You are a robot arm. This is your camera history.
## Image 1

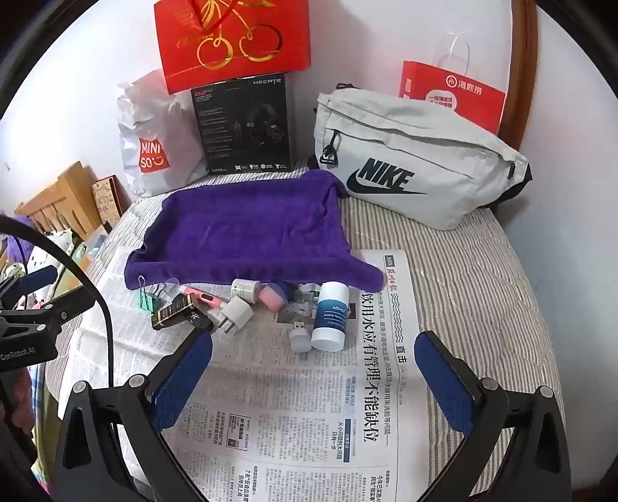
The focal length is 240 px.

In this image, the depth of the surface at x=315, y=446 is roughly 18.5 centimeters.
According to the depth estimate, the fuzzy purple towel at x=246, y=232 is 38.3 centimeters from the camera.
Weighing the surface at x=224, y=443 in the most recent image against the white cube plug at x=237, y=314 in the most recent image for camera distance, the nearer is the surface at x=224, y=443 in the most recent image.
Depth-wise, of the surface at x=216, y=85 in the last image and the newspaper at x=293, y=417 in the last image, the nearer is the newspaper at x=293, y=417 in the last image.
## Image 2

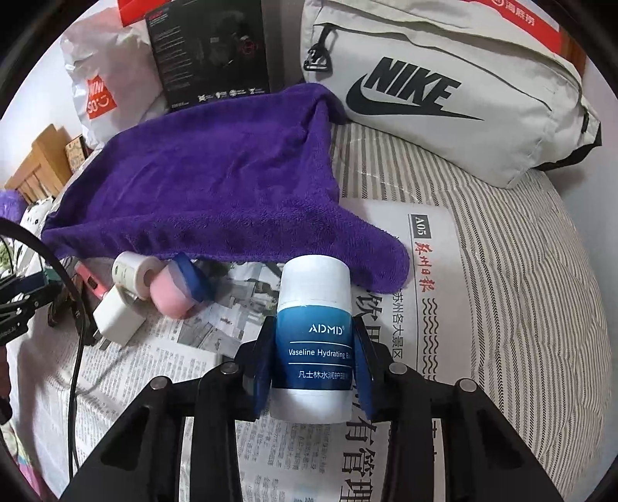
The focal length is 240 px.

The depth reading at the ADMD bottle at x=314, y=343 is 8.5 centimeters.
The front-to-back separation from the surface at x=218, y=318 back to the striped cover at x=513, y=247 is 2.2 centimeters.
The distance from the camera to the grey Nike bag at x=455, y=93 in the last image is 14.9 centimeters.
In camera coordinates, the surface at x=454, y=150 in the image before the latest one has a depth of 29.7 centimeters.
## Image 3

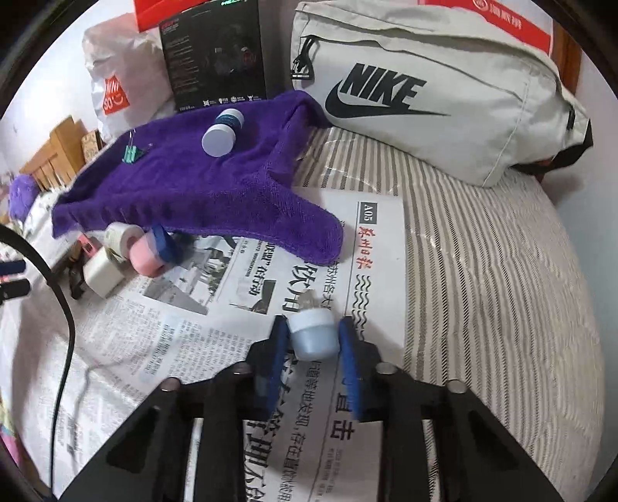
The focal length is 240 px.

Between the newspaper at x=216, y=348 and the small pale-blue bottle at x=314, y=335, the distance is 5.8 centimeters.
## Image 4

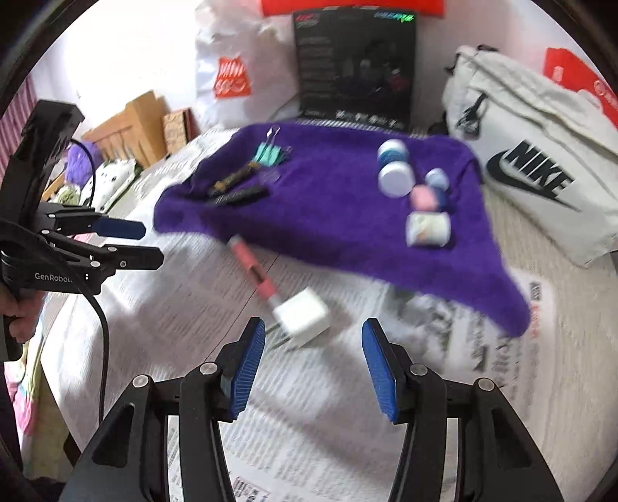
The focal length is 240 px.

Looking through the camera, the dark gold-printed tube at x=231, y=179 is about 27.5 centimeters away.
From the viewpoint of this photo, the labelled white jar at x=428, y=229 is 17.9 centimeters away.
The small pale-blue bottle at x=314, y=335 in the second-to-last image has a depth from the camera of 10.6 centimeters.
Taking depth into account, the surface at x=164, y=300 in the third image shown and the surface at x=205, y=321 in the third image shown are 3.8 centimeters apart.
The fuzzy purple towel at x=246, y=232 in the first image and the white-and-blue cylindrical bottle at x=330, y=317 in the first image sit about 21.6 centimeters from each other.
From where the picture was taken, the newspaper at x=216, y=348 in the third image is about 11.9 centimeters away.
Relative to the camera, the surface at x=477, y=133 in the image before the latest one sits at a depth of 16.3 centimeters.
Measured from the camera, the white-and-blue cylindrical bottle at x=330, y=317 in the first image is 24.8 centimeters away.
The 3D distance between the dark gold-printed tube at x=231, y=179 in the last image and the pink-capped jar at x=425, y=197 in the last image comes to 22.7 centimeters.
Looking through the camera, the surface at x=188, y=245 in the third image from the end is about 13.9 centimeters away.
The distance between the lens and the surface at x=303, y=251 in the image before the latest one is 14.7 centimeters.
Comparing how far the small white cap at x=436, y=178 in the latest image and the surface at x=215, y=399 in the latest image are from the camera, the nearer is the surface at x=215, y=399 in the latest image.
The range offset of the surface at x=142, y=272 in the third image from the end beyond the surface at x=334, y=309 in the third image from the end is 2.8 centimeters.
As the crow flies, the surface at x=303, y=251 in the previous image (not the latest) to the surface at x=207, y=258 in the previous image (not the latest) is 7.0 centimeters.
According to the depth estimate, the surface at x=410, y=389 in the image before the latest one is 6.6 centimeters from the camera.
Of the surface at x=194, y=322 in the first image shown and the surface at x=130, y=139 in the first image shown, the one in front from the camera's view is the surface at x=194, y=322 in the first image shown.
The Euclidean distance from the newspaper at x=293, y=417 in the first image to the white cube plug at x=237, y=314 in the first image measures 13.2 centimeters.
